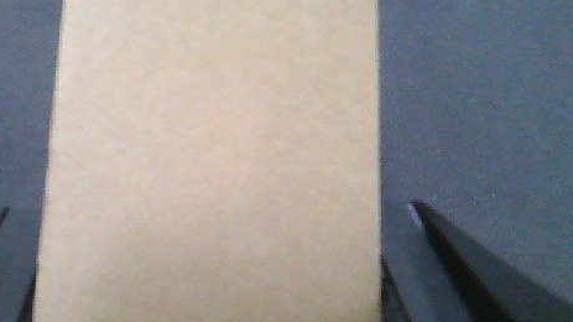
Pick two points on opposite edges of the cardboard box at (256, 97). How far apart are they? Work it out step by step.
Physical size ≈ 4.8 cm
Opposite edges: (55, 97), (378, 97)
Size in the image = 378 − 55 = 323 px
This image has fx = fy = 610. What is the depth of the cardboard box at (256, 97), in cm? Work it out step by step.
Distance from the camera = focal length × physical size / size in the image = 610 × 4.8 / 323 = 9.1 cm
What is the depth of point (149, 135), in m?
0.090
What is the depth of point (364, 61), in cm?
9.1
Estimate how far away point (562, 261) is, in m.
0.447
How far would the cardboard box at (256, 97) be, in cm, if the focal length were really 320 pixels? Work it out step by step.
Distance from the camera = focal length × physical size / size in the image = 320 × 4.8 / 323 = 4.8 cm
